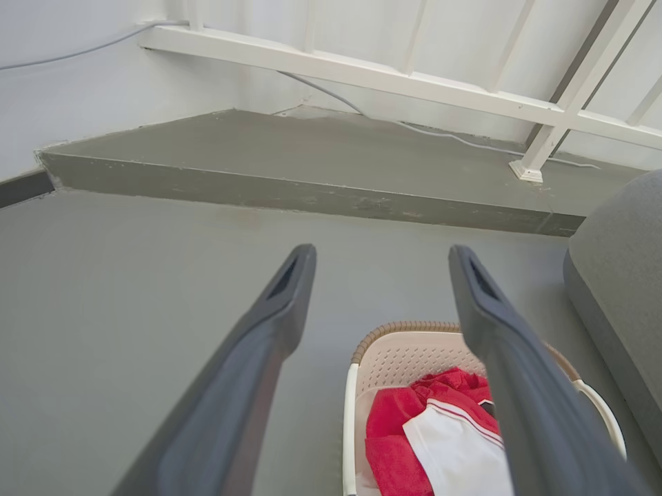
The spot at pixel <207, 342> to the white railing near <412, 73>, how far?
A) 58.0 cm
B) 86.9 cm
C) 130.1 cm
D) 38.8 cm

A)

The spot at pixel <413, 178> to the spot at pixel <641, 80>, how far?
A) 130.9 cm
B) 63.6 cm
C) 269.6 cm

B)

The basket near <405, 355> to the spot at pixel <552, 192>, how far?
A) 27.1 cm
B) 98.9 cm
C) 64.2 cm
D) 41.7 cm

C)

